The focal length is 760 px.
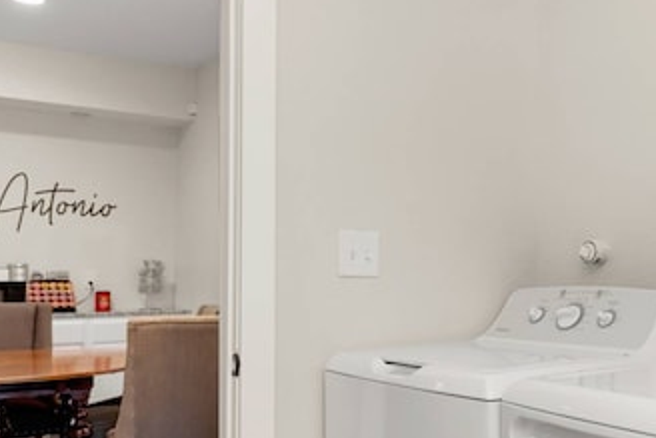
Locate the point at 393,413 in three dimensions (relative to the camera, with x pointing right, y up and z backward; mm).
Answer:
(133, -393, -1515)

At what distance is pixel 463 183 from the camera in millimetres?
2019

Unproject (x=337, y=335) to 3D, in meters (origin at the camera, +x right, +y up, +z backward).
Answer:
(0.02, -0.28, -1.81)

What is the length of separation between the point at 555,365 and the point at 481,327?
59 cm

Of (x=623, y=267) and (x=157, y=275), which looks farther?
(x=157, y=275)

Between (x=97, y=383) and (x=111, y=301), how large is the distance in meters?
0.69

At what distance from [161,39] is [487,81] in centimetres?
326

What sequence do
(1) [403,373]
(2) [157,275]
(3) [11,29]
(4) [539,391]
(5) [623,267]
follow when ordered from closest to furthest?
(4) [539,391] < (1) [403,373] < (5) [623,267] < (3) [11,29] < (2) [157,275]

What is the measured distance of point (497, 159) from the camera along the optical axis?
2081 mm

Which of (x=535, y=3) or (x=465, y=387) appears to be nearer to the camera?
(x=465, y=387)

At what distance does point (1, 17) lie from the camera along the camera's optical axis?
461 centimetres

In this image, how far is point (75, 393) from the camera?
11.1ft

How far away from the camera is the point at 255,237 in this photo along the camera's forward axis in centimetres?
171

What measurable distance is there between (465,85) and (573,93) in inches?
12.1

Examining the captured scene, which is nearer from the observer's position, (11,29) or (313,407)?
(313,407)

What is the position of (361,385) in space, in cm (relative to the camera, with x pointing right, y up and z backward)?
(7, -36, -162)

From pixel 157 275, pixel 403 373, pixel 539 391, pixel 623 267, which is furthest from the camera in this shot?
pixel 157 275

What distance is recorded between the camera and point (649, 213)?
183 centimetres

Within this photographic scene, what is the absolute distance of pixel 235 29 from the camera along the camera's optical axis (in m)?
1.75

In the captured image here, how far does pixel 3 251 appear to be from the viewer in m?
5.29

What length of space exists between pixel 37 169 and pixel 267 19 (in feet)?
13.5

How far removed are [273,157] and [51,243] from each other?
4.06 metres

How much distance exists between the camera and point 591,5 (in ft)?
6.62
